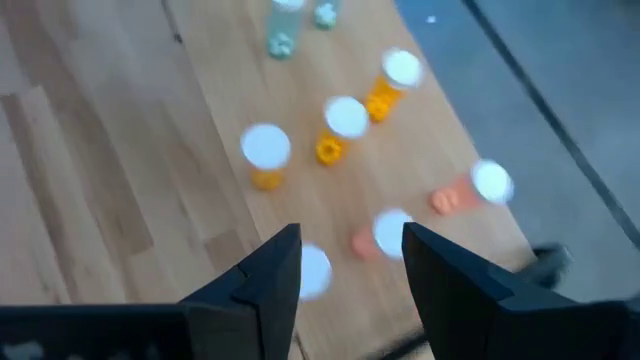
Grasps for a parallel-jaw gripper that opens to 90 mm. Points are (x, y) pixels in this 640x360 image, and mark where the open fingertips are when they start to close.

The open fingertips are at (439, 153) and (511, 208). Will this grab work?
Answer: Yes

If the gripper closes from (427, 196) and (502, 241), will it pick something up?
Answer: No

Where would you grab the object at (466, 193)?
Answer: [[455, 159], [486, 222]]

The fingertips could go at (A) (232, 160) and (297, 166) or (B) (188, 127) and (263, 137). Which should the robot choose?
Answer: A

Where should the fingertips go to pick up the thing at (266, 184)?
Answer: [[227, 160], [302, 164]]

